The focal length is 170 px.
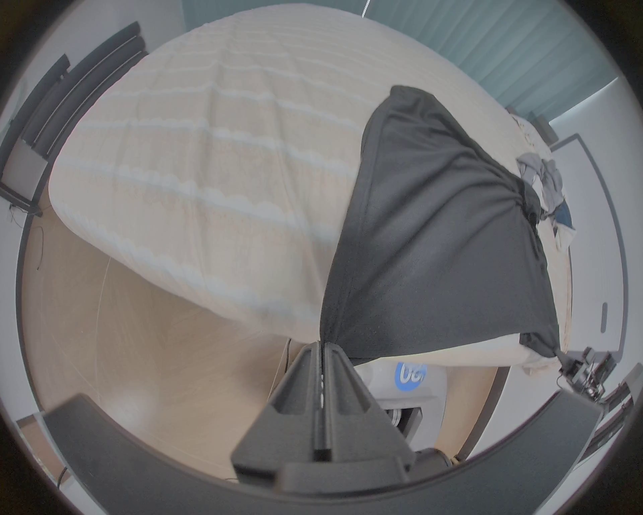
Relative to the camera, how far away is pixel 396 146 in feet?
0.584

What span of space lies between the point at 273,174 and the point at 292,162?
25 millimetres

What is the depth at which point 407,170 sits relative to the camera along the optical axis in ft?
0.562

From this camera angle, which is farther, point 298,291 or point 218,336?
point 218,336

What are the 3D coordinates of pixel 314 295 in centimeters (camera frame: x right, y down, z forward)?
(-0.6, 3.3, 14.6)

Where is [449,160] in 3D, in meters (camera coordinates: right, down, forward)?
(0.184, -0.138, 0.192)

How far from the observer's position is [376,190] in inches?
6.30

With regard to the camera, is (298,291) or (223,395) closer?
(298,291)

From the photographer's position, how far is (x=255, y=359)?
0.498 m

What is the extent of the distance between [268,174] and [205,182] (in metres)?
0.062

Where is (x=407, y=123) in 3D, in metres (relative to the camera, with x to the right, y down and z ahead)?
(0.122, -0.190, 0.192)

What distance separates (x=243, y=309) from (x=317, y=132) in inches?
7.96

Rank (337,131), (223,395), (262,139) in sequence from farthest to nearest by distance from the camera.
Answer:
(223,395), (337,131), (262,139)

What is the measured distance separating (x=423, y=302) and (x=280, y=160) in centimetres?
20.4

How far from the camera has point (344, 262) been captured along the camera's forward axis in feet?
0.460

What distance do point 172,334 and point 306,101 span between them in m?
0.723

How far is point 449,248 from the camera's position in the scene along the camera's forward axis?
6.65 inches

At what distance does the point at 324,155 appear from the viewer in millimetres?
169

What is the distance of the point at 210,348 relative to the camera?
46.2 cm

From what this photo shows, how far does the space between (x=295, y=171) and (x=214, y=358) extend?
60.3 cm

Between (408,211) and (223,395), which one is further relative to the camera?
(223,395)

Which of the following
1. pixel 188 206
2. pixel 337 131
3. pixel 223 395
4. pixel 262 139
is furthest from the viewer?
pixel 223 395

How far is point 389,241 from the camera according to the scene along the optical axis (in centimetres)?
15.4
